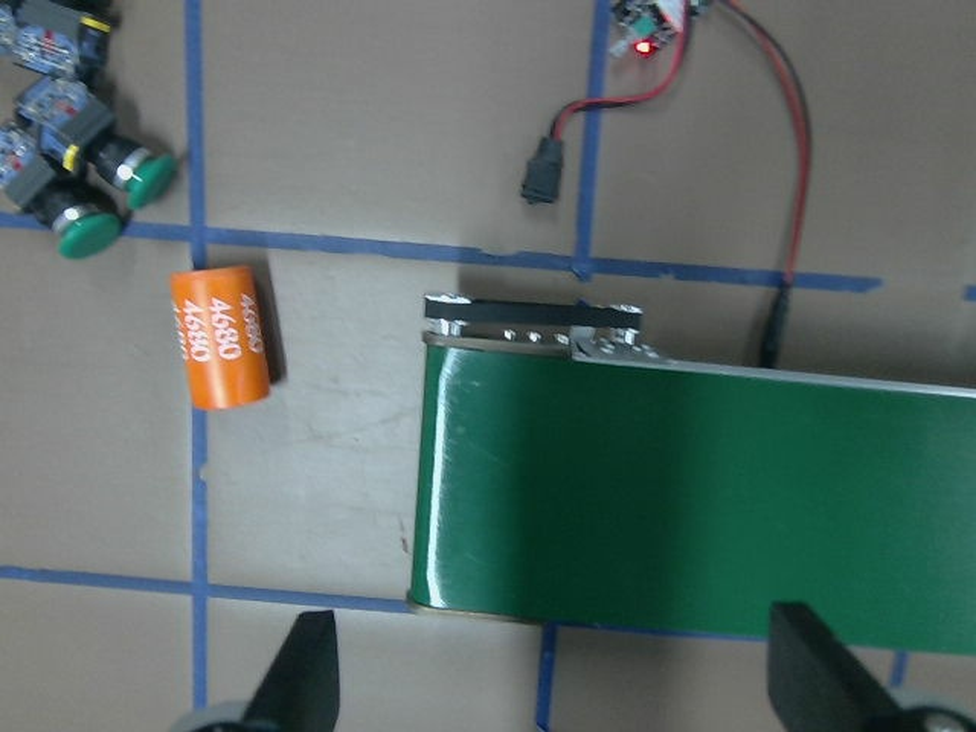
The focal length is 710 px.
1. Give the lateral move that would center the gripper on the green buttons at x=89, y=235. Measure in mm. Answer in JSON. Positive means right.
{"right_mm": -255}
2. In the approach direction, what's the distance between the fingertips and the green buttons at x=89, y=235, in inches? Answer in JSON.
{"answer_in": 10.7}
